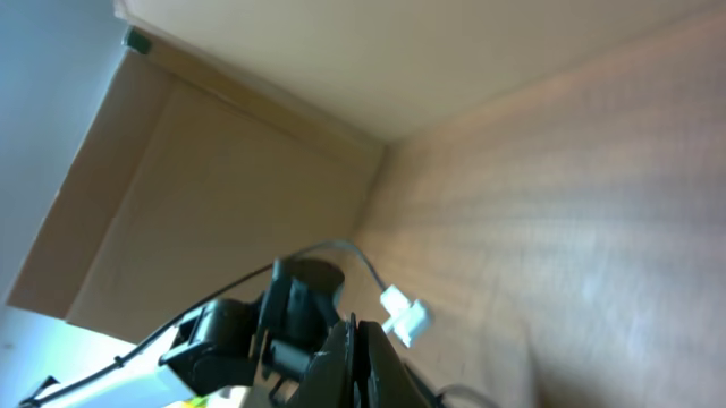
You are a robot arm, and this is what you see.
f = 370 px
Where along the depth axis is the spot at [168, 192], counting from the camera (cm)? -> The depth is 97.7 cm.
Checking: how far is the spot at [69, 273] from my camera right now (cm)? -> Maybe 91.5 cm.
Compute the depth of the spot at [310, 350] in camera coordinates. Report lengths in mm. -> Approximately 357 mm.
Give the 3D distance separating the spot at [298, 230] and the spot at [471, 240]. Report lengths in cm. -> It comes to 61.0 cm.
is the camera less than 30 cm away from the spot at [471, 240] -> no
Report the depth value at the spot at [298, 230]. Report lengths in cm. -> 106.4 cm or so.
